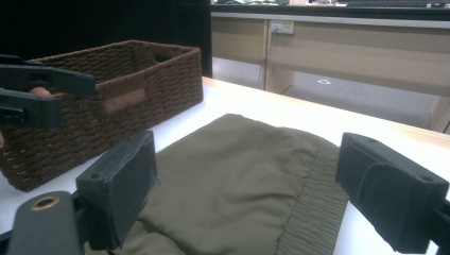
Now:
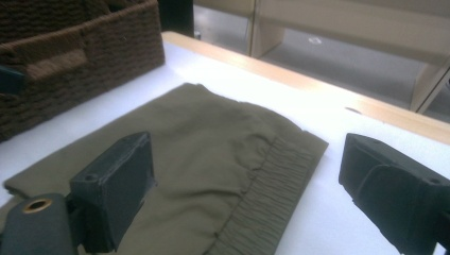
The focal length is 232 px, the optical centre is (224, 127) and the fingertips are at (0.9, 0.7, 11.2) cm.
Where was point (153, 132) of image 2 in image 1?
[206, 152]
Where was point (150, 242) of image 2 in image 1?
[225, 235]
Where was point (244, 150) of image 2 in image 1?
[291, 162]
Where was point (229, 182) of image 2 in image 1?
[284, 187]
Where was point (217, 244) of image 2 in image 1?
[285, 235]
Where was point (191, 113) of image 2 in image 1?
[238, 136]
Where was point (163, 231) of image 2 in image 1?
[235, 226]
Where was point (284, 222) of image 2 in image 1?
[340, 218]
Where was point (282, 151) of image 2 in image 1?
[325, 161]
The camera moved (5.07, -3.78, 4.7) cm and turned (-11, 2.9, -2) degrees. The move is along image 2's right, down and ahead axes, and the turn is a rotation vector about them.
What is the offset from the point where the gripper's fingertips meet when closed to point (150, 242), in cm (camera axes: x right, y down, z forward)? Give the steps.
Match in image 1: (225, 235)
Lens distortion: small
Corrected for the turn = (225, 235) rotated by (11, -2.9, 2) degrees = (211, 185)
Shift in x = 211 − 150 = 61 px
Pixels from centre = 211 − 224 = -13 px
Depth = (focal length × move right − pixels from centre × move ahead) / shift = (232 × 5.07 − (-13) × 4.7) / 61 = (1176.24 − (-61.1)) / 61 = 1237.34 / 61 = 20.3 cm
Right of the camera ≈ -6.6 cm
Down from the camera ≈ 10.2 cm
From the fingertips = (right, down, depth) − fingertips = (-6.6, 10.2, 20.3) − (0.9, 0.7, 11.2) = (-7.5, 9.5, 9.1) cm
Would the fingertips close on that exact spot? no
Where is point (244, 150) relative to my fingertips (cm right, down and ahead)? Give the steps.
Match in image 1: (291, 162)
Lens distortion: small
Corrected for the turn = (291, 162) rotated by (11, -2.9, 2) degrees = (277, 119)
Shift in x = 277 − 244 = 33 px
Pixels from centre = 277 − 224 = 53 px
Depth = (focal length × move right − pixels from centre × move ahead) / shift = (232 × 5.07 − 53 × 4.7) / 33 = (1176.24 − 249.1) / 33 = 927.14 / 33 = 28.1 cm
Right of the camera = (x − centre x) × depth / focal length = (244 − 224) × 28.1 / 232 = 2.4 cm
Down from the camera = (y − centre y) × depth / focal length = (150 − 127) × 28.1 / 232 = 2.8 cm
From the fingertips = (right, down, depth) − fingertips = (2.4, 2.8, 28.1) − (0.9, 0.7, 11.2) = (1.5, 2.1, 16.9) cm
Would the fingertips close on that exact spot? no
